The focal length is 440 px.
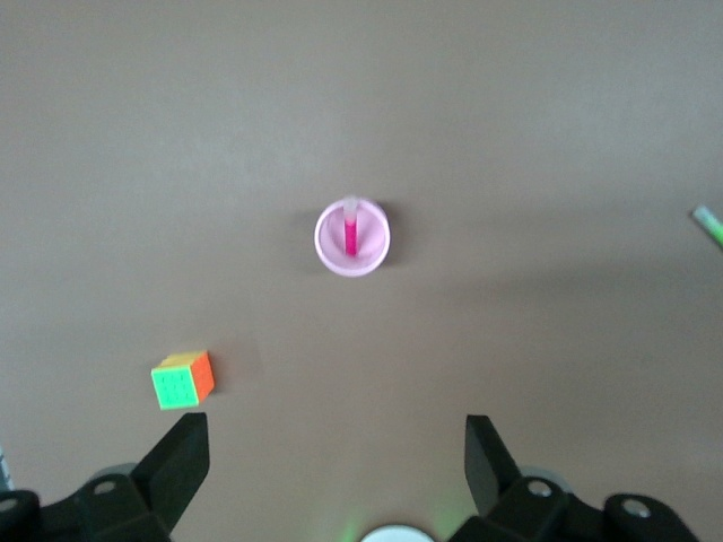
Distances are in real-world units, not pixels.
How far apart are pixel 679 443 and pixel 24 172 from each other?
104.6 cm

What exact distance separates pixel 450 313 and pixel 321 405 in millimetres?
245

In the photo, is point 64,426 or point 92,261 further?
point 64,426

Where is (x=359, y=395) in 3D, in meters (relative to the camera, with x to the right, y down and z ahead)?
(-0.008, 0.184, 0.670)

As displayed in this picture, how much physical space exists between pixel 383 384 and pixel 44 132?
609 millimetres

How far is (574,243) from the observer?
598 millimetres

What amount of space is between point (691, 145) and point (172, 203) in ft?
2.315

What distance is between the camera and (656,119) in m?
0.557

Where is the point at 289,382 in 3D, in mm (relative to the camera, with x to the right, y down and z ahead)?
(-116, 164, 674)

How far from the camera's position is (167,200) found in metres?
0.626

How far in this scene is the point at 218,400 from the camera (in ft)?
2.261

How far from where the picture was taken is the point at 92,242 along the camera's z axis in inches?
25.47

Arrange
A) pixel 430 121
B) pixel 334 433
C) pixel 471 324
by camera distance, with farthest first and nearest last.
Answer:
pixel 334 433, pixel 471 324, pixel 430 121

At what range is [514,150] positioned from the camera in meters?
0.578

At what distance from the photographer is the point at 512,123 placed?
571 millimetres

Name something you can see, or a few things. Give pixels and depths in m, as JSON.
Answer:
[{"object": "pink cup", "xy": [328, 251], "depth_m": 0.563}, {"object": "pink marker", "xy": [351, 233], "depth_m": 0.560}]

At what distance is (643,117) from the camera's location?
0.558 m

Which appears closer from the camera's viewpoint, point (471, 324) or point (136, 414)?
point (471, 324)
